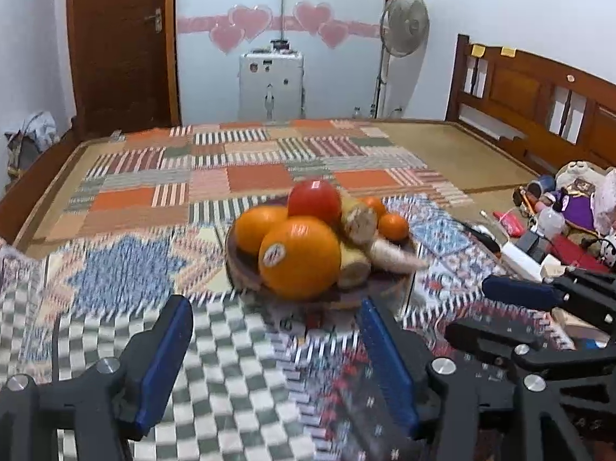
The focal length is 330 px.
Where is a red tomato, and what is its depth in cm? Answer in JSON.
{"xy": [310, 198], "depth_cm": 28.4}
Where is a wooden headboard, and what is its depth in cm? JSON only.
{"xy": [540, 101], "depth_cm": 101.4}
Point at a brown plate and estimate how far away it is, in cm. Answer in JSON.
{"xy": [242, 266], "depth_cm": 30.4}
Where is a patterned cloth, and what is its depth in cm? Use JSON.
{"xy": [275, 446], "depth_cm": 17.4}
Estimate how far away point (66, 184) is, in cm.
90.2
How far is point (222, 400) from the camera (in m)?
0.203
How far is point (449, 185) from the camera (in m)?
0.943
